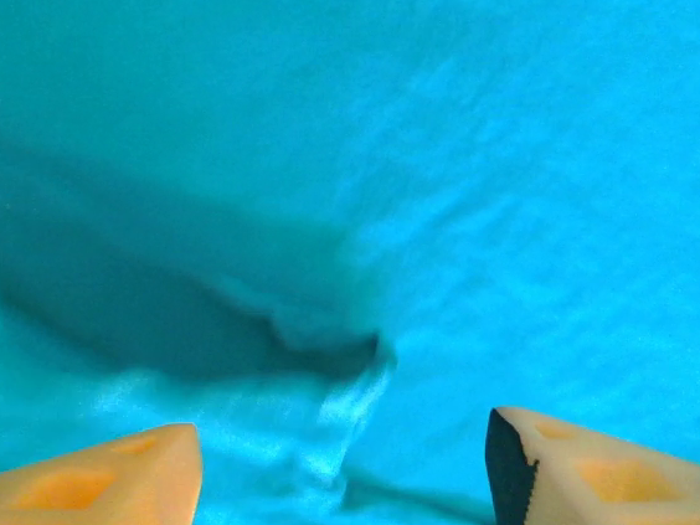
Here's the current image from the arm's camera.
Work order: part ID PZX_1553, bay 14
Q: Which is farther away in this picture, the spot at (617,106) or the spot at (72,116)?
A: The spot at (617,106)
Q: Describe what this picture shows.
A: A close view of rumpled blue cloth with two pale orange gripper fingers poking in at the bottom corners.
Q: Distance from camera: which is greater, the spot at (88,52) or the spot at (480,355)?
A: The spot at (480,355)
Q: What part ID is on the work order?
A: PZX_1553
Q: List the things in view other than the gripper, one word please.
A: Cloth
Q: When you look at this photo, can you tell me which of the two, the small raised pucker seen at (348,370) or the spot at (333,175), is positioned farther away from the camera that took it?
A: The small raised pucker seen at (348,370)
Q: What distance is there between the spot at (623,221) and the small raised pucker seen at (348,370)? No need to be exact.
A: 13 cm
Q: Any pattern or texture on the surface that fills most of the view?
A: It's plain with no printed pattern, just soft wrinkles and folds.
